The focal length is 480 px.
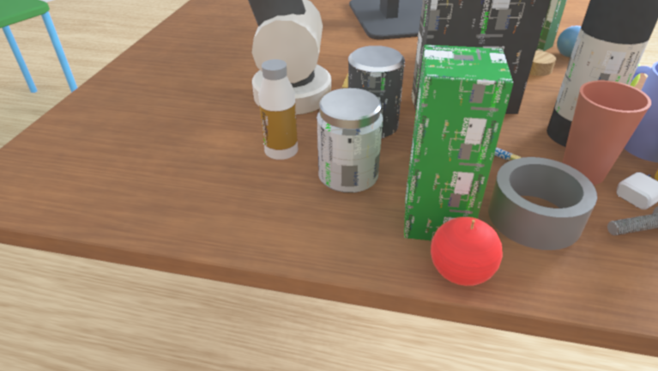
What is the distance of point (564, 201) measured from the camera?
55.2 centimetres

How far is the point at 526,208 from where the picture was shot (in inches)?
19.39

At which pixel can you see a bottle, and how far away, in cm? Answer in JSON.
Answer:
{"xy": [278, 111], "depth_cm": 59.4}

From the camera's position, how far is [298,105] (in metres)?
0.712

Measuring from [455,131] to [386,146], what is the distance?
0.233 m

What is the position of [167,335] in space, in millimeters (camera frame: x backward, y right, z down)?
(-1186, -401, 372)

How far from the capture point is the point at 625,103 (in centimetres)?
56.9

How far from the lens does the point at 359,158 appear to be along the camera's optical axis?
1.797ft

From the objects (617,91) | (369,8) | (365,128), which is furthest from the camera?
(369,8)

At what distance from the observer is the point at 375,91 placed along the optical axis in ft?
2.039

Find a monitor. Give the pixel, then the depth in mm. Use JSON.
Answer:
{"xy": [388, 12], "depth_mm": 992}

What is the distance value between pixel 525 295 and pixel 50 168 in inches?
23.45

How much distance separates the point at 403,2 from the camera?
107.6 centimetres

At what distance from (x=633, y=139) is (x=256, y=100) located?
1.745 ft

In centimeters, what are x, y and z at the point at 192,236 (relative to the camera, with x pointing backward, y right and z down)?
(-53.1, -15.2, 5.7)

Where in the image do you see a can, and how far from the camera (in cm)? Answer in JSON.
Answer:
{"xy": [379, 80], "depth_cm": 61.1}

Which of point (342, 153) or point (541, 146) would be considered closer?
point (342, 153)

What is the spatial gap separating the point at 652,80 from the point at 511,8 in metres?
0.193

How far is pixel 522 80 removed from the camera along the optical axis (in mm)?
688

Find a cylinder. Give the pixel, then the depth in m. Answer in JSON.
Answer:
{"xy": [542, 63], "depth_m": 0.805}

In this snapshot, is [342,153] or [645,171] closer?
[342,153]
